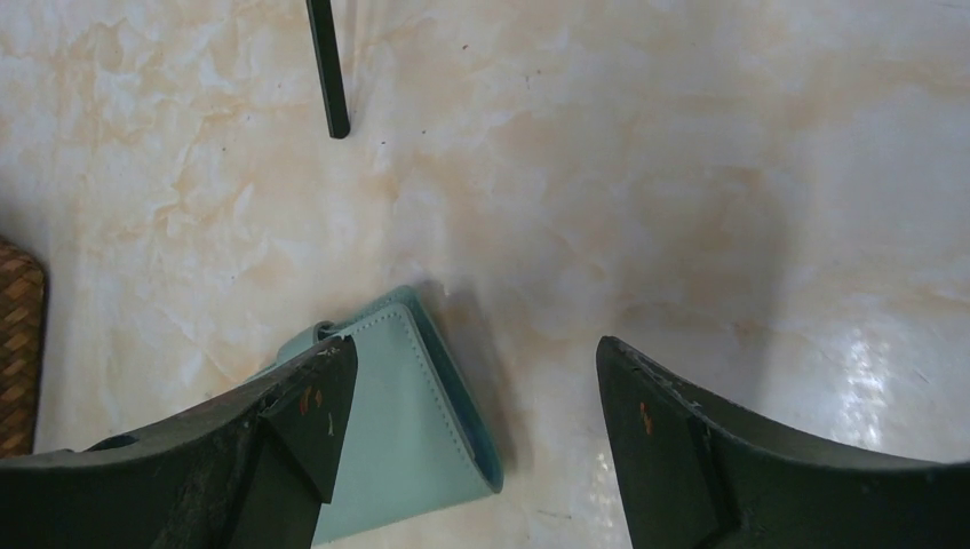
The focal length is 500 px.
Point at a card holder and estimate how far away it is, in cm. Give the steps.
Position in the image: (419, 460)
Endpoints: (354, 316), (411, 516)
Size in the image = √((411 - 354)² + (516 - 316)²) = 208 px
True size ≈ 7.6 cm
Depth = focal length · true size / size in the image = 500 · 7.6 / 208 = 18.3 cm
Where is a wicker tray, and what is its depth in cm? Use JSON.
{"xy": [22, 273], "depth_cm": 30.5}
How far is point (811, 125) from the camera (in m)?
0.131
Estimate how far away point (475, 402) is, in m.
0.179
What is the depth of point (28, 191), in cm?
32.5
